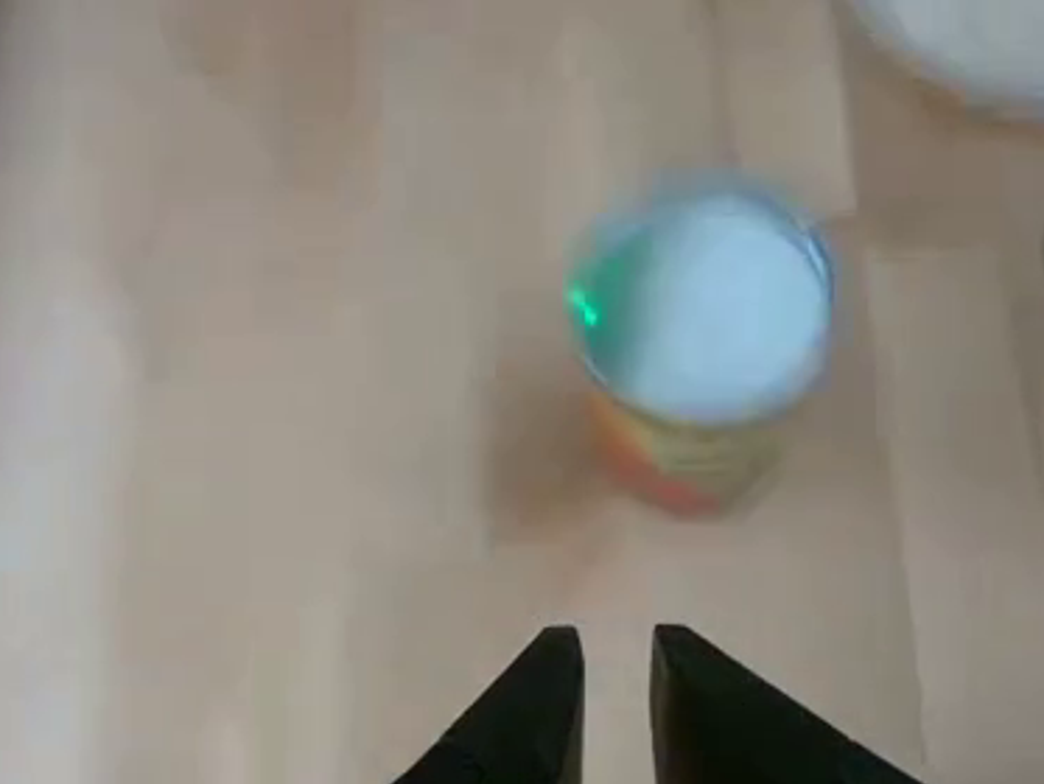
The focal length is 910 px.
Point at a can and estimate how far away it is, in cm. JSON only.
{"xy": [701, 287], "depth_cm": 22.1}
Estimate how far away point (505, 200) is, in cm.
35.1
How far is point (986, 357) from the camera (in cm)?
30.7
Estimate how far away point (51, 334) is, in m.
0.365
